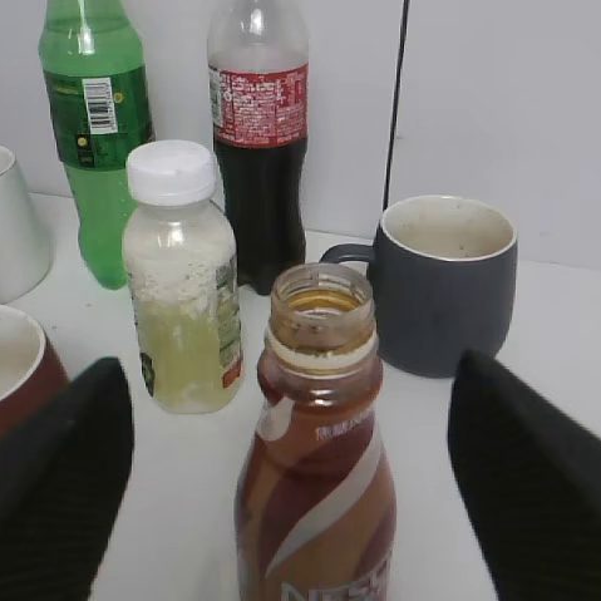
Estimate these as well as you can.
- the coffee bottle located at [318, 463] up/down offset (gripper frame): down 47 mm
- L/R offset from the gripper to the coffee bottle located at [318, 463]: right 7 mm
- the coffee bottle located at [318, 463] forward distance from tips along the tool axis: 37 mm
